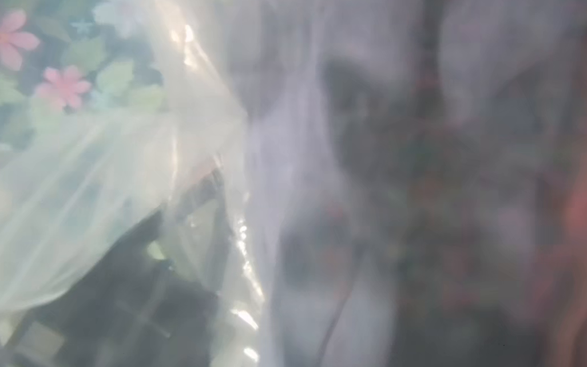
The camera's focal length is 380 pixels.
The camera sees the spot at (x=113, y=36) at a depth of 0.654m.
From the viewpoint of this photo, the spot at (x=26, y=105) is 0.629m away.
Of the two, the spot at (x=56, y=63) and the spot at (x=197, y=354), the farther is the spot at (x=56, y=63).
